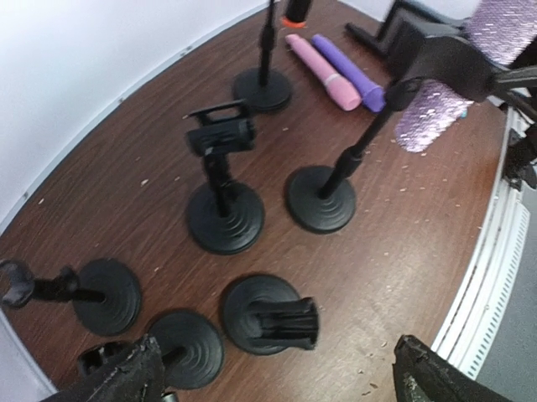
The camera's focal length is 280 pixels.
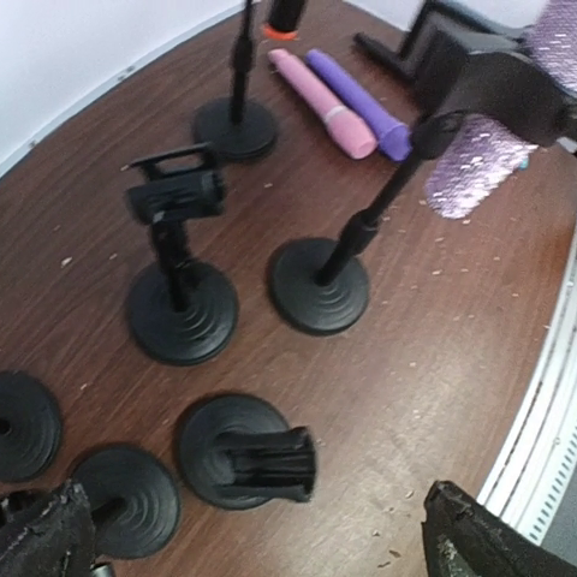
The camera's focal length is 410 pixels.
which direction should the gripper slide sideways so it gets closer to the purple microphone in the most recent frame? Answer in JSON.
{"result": "right"}
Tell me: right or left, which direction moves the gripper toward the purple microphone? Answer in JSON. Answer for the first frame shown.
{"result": "right"}
